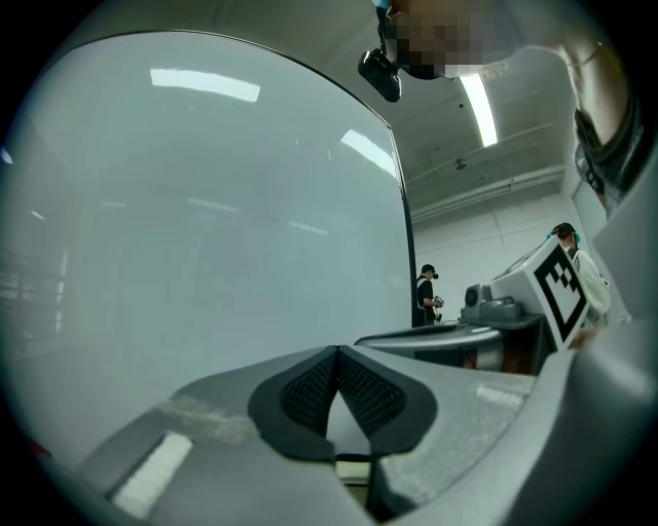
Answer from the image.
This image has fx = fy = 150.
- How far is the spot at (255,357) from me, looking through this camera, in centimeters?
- The spot at (255,357) sits about 12.0cm away.
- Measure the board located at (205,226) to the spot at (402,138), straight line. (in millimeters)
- Estimated: 3308mm.
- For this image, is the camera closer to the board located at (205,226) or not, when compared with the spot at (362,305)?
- yes
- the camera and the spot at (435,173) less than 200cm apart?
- no
